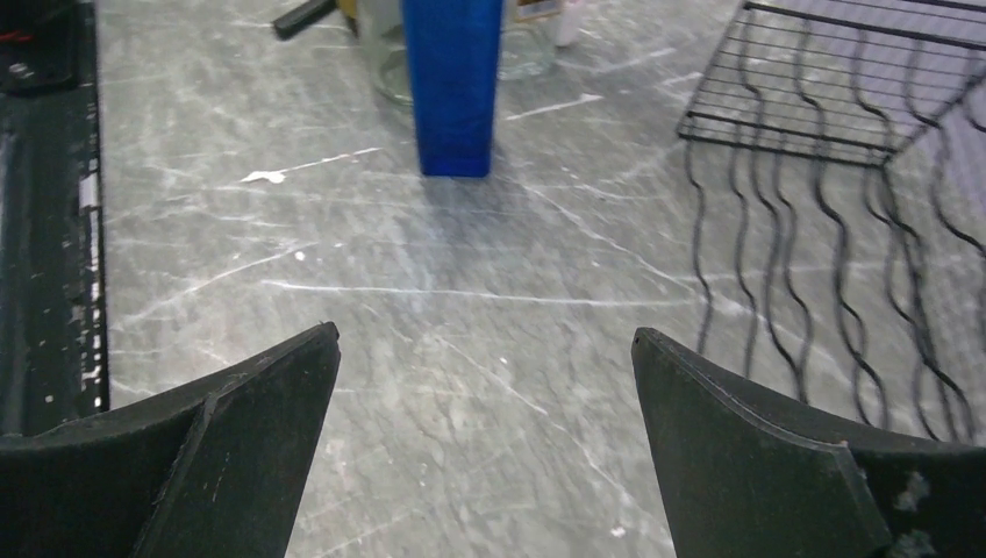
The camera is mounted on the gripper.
To center the gripper on the square blue bottle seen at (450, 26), go left or right? Return JSON.
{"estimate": "left"}
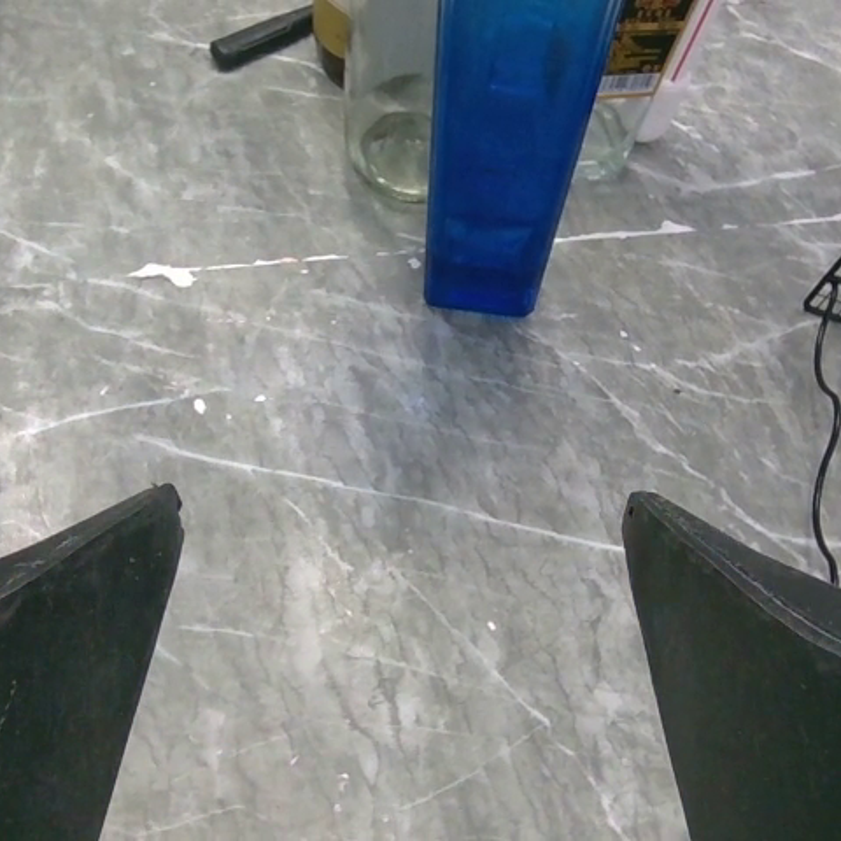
To center the gripper on the bottle seen at (524, 48), go left or right? Return JSON.
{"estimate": "right"}
